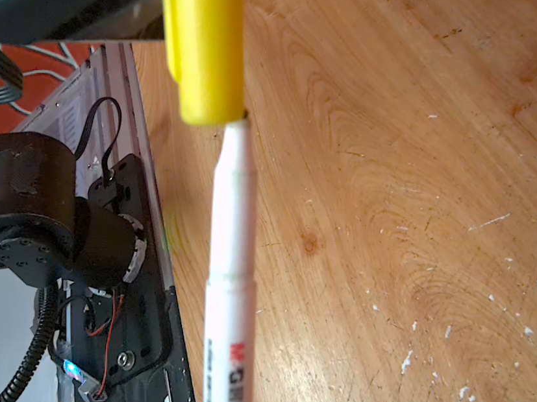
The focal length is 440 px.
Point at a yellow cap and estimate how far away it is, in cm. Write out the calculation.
Pixel: (204, 29)
Edge pixels: (164, 27), (243, 26)
Size in pixels = √((243 - 164)² + (27 - 26)²) = 79 px
True size ≈ 1.3 cm
Depth = focal length · true size / size in pixels = 440 · 1.3 / 79 = 7.2 cm
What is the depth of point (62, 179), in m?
0.30
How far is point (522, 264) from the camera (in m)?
0.22
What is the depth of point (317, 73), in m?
0.35
